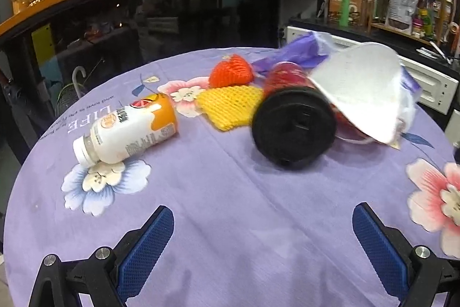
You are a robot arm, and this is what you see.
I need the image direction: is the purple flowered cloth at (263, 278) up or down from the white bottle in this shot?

Down

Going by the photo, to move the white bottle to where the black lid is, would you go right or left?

Right

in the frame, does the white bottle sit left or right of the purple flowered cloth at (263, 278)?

Left

